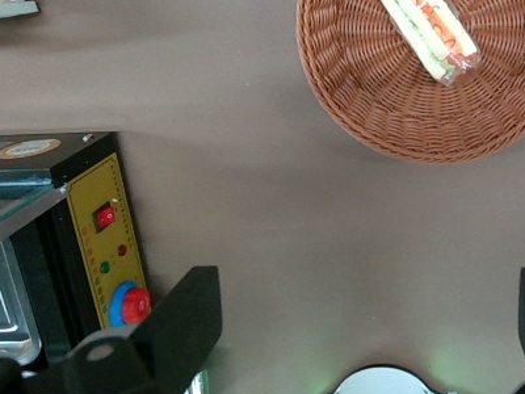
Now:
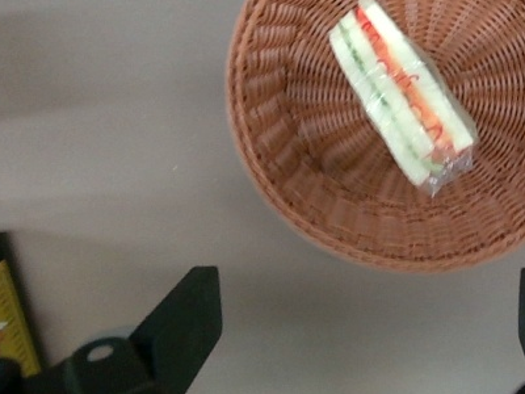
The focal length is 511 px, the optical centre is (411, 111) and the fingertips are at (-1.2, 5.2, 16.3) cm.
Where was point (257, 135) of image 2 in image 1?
[317, 54]
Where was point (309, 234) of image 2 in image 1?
[352, 130]
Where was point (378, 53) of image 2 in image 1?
out of view
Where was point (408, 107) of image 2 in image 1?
[431, 27]
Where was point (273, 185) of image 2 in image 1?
[327, 92]
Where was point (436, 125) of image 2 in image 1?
[451, 38]
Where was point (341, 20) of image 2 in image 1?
out of view
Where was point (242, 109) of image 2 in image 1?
[307, 33]
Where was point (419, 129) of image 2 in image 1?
[438, 41]
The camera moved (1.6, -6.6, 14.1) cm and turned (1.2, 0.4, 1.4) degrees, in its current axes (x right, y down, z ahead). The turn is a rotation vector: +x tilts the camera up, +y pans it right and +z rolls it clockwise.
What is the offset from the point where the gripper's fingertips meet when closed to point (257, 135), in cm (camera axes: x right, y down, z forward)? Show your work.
Match in image 1: (317, 54)
Lens distortion: small
Corrected for the turn = (317, 54) rotated by (-1.2, -0.4, -1.4) degrees = (312, 67)
Shift in y = 67 - 135 = -68 px
Pixels from centre = 67 - 111 = -44 px
Depth = (focal length * move down - pixels from centre * move ahead) / shift = (511 * (-6.6) - (-44) * 14.1) / (-68) = (-3372.6 - (-620.4)) / (-68) = -2752.2 / (-68) = 40.5 cm
Right of the camera = (x - centre x) * depth / focal length = (257 - 411) * 40.5 / 511 = -12.2 cm
Down from the camera = (y - centre y) * depth / focal length = (135 - 111) * 40.5 / 511 = 1.9 cm
From the fingertips = (right, down, depth) - fingertips = (-12.2, 1.9, 40.5) - (-1.2, 5.2, 16.3) = (-11.0, -3.3, 24.2) cm
Is that point where the fingertips would close? no
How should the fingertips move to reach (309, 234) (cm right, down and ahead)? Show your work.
Match in image 1: (352, 130)
Lens distortion: small
Corrected for the turn = (352, 130) rotated by (-1.2, -0.4, -1.4) degrees = (349, 142)
Shift in y = 142 - 234 = -92 px
Pixels from centre = 142 - 111 = 31 px
Depth = (focal length * move down - pixels from centre * move ahead) / shift = (511 * (-6.6) - 31 * 14.1) / (-92) = (-3372.6 - 437.1) / (-92) = -3809.7 / (-92) = 41.4 cm
Right of the camera = (x - centre x) * depth / focal length = (309 - 411) * 41.4 / 511 = -8.3 cm
Down from the camera = (y - centre y) * depth / focal length = (234 - 111) * 41.4 / 511 = 10.0 cm
From the fingertips = (right, down, depth) - fingertips = (-8.3, 10.0, 41.4) - (-1.2, 5.2, 16.3) = (-7.1, 4.8, 25.1) cm
Is that point where the fingertips would close? no
